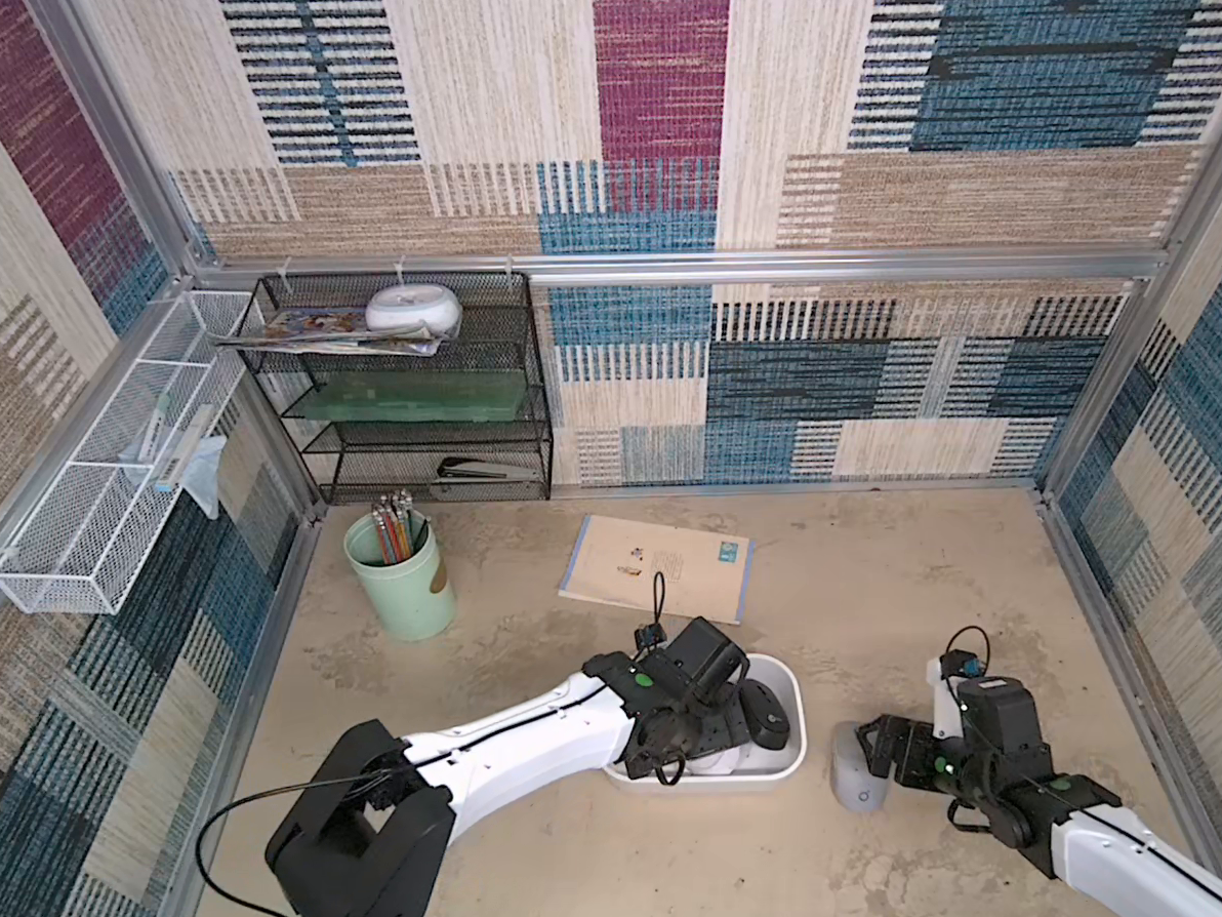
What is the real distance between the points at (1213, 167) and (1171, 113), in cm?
8.0
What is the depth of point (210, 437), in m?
0.82
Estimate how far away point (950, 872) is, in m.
0.86
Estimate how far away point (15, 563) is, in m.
0.65
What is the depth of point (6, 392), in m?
0.69
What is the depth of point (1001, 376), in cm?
111.7
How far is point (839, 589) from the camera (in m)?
1.12
